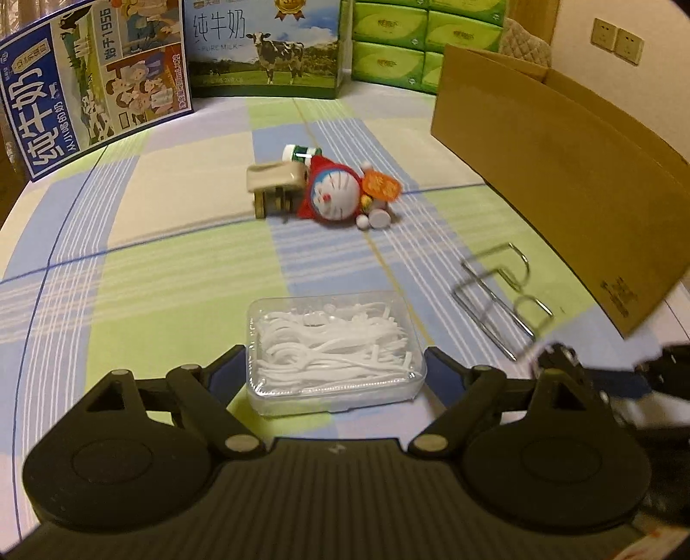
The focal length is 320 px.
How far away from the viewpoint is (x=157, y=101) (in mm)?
365

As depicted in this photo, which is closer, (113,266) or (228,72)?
(113,266)

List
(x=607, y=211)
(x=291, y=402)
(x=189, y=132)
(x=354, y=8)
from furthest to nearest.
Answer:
(x=354, y=8), (x=189, y=132), (x=607, y=211), (x=291, y=402)

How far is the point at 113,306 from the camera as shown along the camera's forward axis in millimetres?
192

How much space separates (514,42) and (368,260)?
0.805 metres

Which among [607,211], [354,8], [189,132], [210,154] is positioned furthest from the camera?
[354,8]

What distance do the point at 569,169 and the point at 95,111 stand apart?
1.819 feet

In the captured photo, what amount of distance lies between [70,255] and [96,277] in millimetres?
54

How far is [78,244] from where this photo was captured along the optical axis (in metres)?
0.230

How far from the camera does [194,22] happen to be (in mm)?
354

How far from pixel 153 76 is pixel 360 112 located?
1.009 feet

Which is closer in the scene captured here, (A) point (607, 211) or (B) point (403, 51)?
(A) point (607, 211)

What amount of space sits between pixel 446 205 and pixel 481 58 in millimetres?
169

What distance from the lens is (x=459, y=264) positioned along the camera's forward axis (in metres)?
0.235

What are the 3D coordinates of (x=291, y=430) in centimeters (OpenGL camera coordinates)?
(-2.3, -7.9, -14.8)

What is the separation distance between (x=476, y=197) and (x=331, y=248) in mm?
168

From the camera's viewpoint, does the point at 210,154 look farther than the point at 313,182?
Yes

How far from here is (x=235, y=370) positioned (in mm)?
125

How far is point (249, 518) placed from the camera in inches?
1.56

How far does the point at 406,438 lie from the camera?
148mm

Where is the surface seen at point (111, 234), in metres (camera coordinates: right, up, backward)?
(-0.204, 0.035, -0.239)

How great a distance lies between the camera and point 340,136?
0.365 metres

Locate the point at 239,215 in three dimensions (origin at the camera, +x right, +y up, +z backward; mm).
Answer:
(-83, 49, -261)
